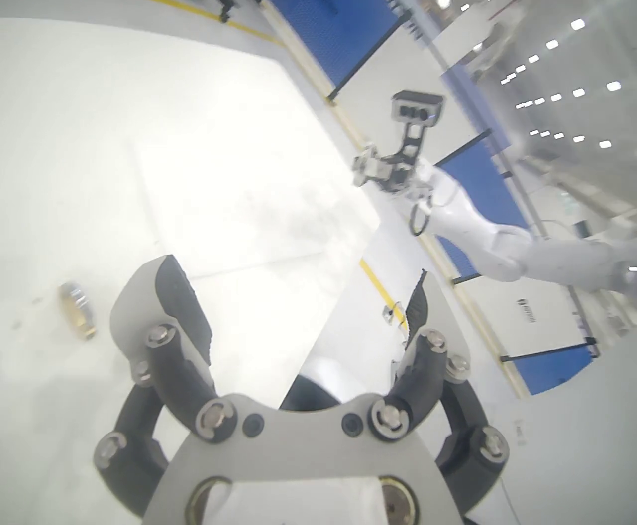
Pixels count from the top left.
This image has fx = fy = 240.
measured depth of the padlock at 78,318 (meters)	0.18
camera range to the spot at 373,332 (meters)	1.64
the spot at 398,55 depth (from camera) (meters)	2.38
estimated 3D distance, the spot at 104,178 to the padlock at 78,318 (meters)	0.17
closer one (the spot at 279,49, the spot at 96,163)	spot at 96,163
